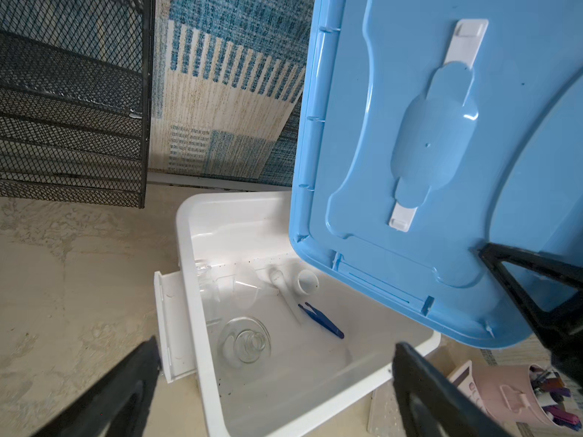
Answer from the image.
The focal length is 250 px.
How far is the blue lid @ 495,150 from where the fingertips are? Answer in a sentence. The gap from the gripper tips to the blue lid @ 495,150 is around 21.3 cm.
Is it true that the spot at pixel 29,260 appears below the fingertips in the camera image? No.
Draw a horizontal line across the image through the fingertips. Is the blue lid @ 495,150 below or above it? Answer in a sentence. In the image, the blue lid @ 495,150 is above the fingertips.
